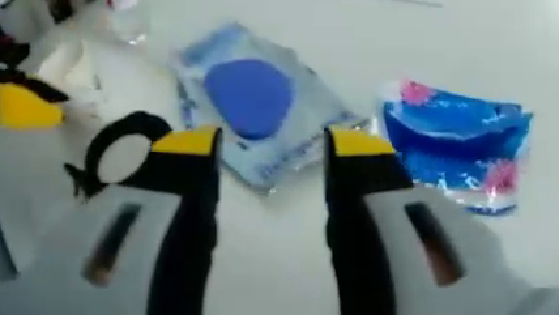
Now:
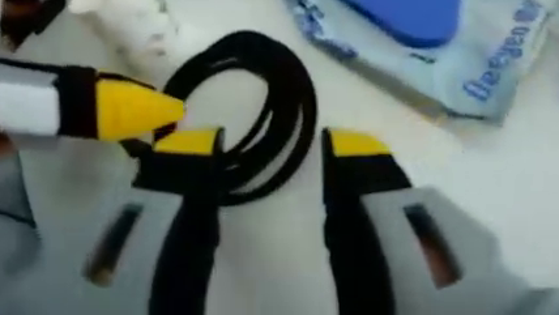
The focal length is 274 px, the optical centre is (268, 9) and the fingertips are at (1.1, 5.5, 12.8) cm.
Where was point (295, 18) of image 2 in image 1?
[179, 106]
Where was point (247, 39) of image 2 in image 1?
[145, 116]
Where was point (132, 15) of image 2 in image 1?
[78, 89]
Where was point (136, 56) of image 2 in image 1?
[78, 116]
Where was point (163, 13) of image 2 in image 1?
[98, 90]
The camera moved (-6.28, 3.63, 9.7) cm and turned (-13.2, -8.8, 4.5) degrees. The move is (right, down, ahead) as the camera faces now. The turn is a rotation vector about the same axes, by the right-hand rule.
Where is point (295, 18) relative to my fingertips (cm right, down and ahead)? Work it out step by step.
Same point in image 1: (179, 106)
Lens distortion: too large to triangulate
Estimated depth ≈ 19.4 cm
Right of the camera = (x − centre x) × depth / focal length = (295 − 268) × 19.4 / 274 = 1.9 cm
Down from the camera = (y − centre y) × depth / focal length = (18 − 9) × 19.4 / 274 = 0.6 cm
Offset = (right, down, depth) − fingertips = (1.9, 0.6, 19.4) − (1.1, 5.5, 12.8) = (0.8, -4.9, 6.6) cm
Would closing now pinch that exact spot? no
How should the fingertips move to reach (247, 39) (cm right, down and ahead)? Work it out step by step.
Same point in image 1: (145, 116)
Lens distortion: too large to triangulate
Estimated depth ≈ 18.0 cm
Right of the camera = (x − centre x) × depth / focal length = (247 − 268) × 18.0 / 274 = -1.4 cm
Down from the camera = (y − centre y) × depth / focal length = (39 − 9) × 18.0 / 274 = 2.0 cm
Offset = (right, down, depth) − fingertips = (-1.4, 2.0, 18.0) − (1.1, 5.5, 12.8) = (-2.5, -3.5, 5.2) cm
Would closing now pinch that exact spot? no
